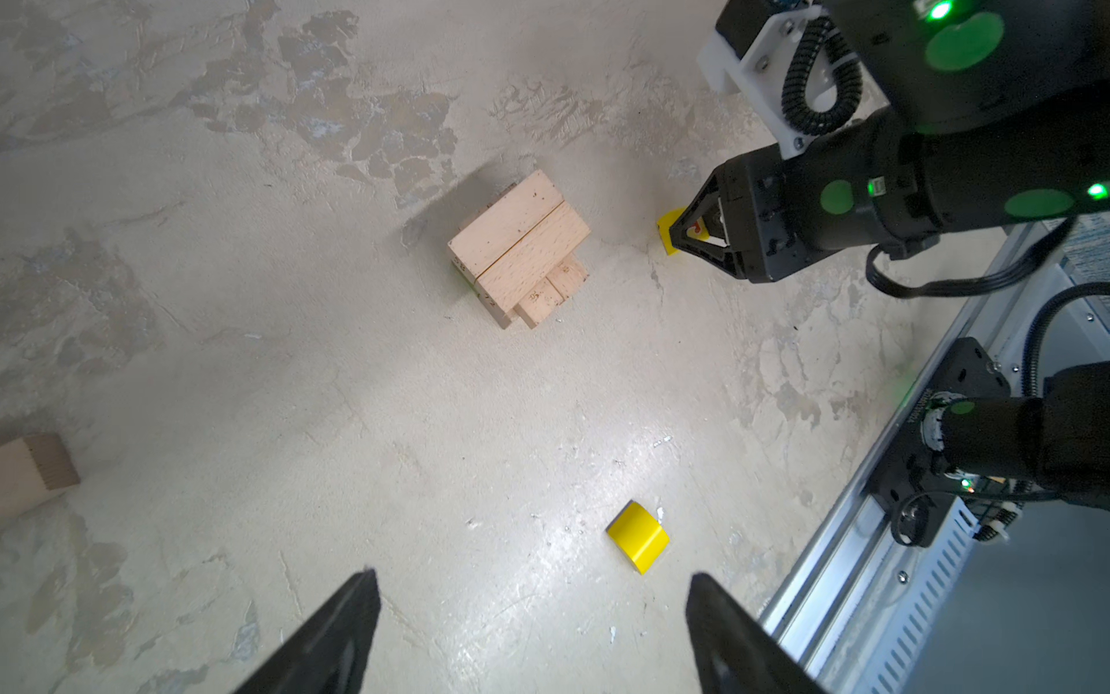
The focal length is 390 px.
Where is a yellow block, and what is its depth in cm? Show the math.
Position in the image: (637, 533)
Edge pixels: (623, 551), (655, 519)
Span in pixels = sqrt((655 - 623)^2 + (551 - 519)^2) = 45 px
Physical span: about 3.0 cm
Depth = focal length * physical span / span in pixels = 390 * 3.0 / 45 = 26.0 cm
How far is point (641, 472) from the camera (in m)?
0.289
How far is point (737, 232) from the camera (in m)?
0.215
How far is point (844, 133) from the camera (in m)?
0.188
